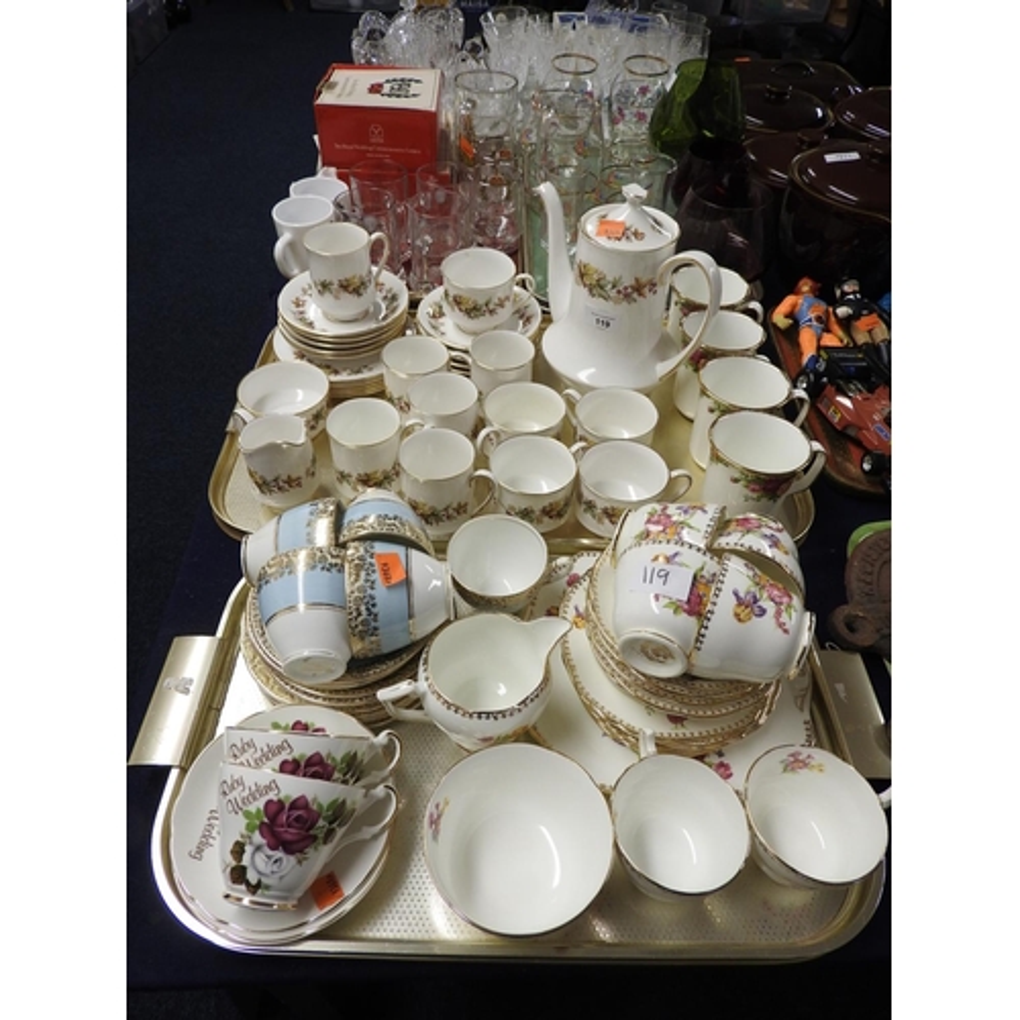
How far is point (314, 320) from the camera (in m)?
1.12
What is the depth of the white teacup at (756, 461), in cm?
92.3
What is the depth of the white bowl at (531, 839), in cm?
66.8
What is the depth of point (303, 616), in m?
0.67
